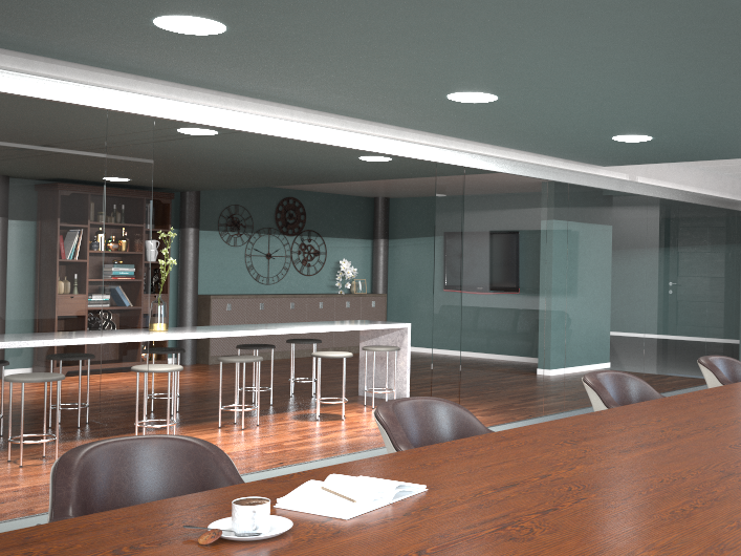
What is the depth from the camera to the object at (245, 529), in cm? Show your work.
Edges: (208, 529), (287, 518)
Real size across the view ~ 14.2 cm
Apparent size = sqrt((287 - 208)**2 + (529 - 518)**2) = 80 px
Focal length ~ 930 px
Distance = focal length * real size / apparent size = 930 * 14.2 / 80 = 165.1 cm
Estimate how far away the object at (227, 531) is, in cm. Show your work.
Edges: (182, 526), (257, 536)
Real size across the view ~ 13.2 cm
Apparent size = sqrt((257 - 182)**2 + (536 - 526)**2) = 76 px
Distance = focal length * real size / apparent size = 930 * 13.2 / 76 = 161.5 cm
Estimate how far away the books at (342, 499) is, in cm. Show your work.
Edges: (275, 506), (425, 486)
Real size across the view ~ 31.2 cm
Apparent size = sqrt((425 - 275)**2 + (506 - 486)**2) = 151 px
Distance = focal length * real size / apparent size = 930 * 31.2 / 151 = 192.2 cm
